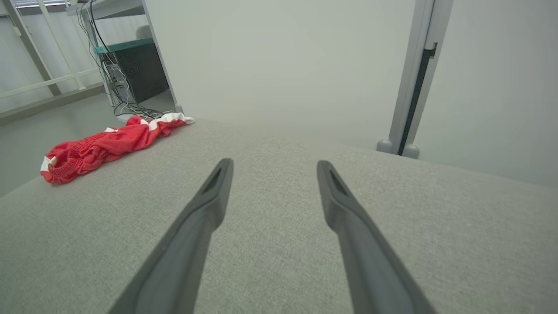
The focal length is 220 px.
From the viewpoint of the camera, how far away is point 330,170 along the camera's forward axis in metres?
0.097

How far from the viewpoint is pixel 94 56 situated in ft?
5.667

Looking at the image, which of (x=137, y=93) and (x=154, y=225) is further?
(x=137, y=93)

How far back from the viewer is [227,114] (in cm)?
92.1

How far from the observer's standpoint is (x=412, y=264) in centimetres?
18.6

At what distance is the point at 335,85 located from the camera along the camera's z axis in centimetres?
61.2

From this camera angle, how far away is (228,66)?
78.8 cm

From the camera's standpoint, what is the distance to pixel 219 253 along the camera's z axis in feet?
0.702

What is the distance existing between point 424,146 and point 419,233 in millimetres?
446

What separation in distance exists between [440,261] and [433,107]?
45.3 cm

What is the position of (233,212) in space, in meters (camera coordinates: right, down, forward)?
(-0.053, 0.070, 0.257)

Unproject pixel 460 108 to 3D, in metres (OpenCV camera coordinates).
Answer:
(0.426, -0.107, 0.480)

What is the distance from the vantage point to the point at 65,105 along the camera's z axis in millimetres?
2362

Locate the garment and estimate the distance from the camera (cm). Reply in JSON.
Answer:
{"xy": [105, 146], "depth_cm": 37.2}

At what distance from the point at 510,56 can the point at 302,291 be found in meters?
0.578

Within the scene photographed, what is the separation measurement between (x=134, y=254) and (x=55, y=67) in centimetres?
328.4

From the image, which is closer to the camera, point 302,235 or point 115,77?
point 302,235
